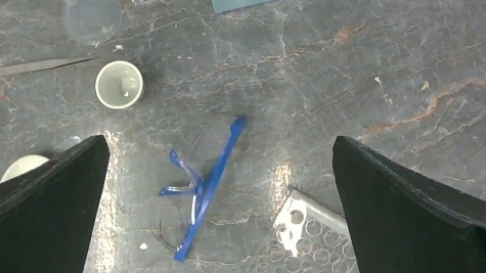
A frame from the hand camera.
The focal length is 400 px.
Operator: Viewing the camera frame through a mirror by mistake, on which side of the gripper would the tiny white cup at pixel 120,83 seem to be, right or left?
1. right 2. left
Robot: 1. right
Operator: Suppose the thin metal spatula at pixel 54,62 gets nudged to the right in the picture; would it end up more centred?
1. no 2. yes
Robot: 2. yes
